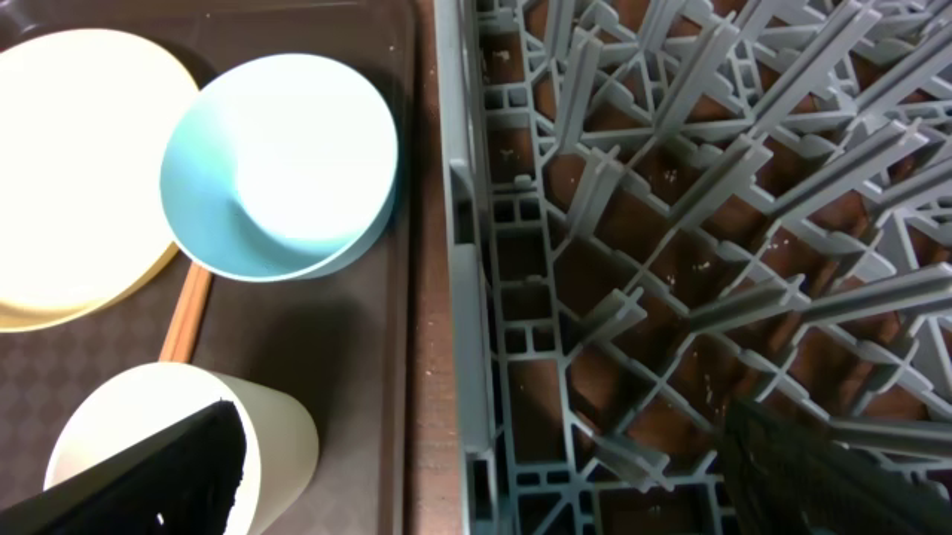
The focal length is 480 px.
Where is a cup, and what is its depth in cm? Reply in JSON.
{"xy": [284, 433], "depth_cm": 19.9}
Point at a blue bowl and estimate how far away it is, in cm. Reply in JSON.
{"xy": [284, 165], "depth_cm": 27.9}
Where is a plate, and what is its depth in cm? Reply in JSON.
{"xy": [75, 179], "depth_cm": 29.1}
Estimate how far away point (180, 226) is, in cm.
22.9
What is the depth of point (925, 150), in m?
0.243
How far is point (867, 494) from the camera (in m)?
0.062
